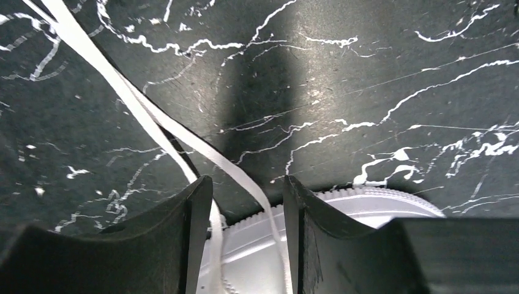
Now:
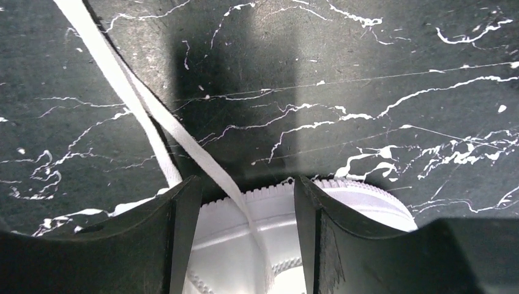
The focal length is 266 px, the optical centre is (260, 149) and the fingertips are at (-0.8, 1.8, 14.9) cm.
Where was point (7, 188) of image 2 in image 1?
[92, 222]
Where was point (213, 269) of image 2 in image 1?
[243, 277]
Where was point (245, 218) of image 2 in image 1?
[271, 230]
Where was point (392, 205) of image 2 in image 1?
[417, 207]
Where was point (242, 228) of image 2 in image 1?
[268, 239]
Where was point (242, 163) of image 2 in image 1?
[262, 183]
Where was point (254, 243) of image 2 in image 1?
[278, 252]
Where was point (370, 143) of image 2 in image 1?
[381, 148]
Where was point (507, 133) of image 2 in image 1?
out of view
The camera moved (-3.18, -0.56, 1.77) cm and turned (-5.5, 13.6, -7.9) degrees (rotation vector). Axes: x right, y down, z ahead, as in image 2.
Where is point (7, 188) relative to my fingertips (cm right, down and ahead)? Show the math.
In image 1: (92, 222)
Lens distortion: small
Without the rotation = (92, 222) rotated by (5.5, -13.6, 7.9) degrees = (-18, 175)
Shift in x = -18 - 7 = -25 px
Pixels from centre = -18 - 260 = -278 px
Depth = (focal length * move right - pixels from centre * move ahead) / shift = (266 * (-3.18) - (-278) * 1.77) / (-25) = (-845.88 - (-492.06)) / (-25) = -353.82 / (-25) = 14.2 cm
Right of the camera ~ -13.7 cm
Down from the camera ~ 2.1 cm
From the fingertips = (right, down, depth) - fingertips = (-13.7, 2.1, 14.2) - (-0.8, 1.8, 14.9) = (-12.9, 0.3, -0.7) cm
Between the fingers? no
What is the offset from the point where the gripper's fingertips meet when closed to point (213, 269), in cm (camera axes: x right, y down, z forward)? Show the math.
In image 1: (243, 277)
Lens distortion: small
Without the rotation = (243, 277) rotated by (5.5, -13.6, 7.9) degrees = (163, 245)
Shift in x = 163 - 213 = -50 px
Pixels from centre = 163 - 260 = -97 px
Depth = (focal length * move right - pixels from centre * move ahead) / shift = (266 * (-3.18) - (-97) * 1.77) / (-50) = (-845.88 - (-171.69)) / (-50) = -674.19 / (-50) = 13.5 cm
Right of the camera = (x - centre x) * depth / focal length = (213 - 260) * 13.5 / 266 = -2.4 cm
Down from the camera = (y - centre y) * depth / focal length = (269 - 149) * 13.5 / 266 = 6.1 cm
From the fingertips = (right, down, depth) - fingertips = (-2.4, 6.1, 13.5) - (-0.8, 1.8, 14.9) = (-1.6, 4.3, -1.4) cm
Between the fingers? maybe
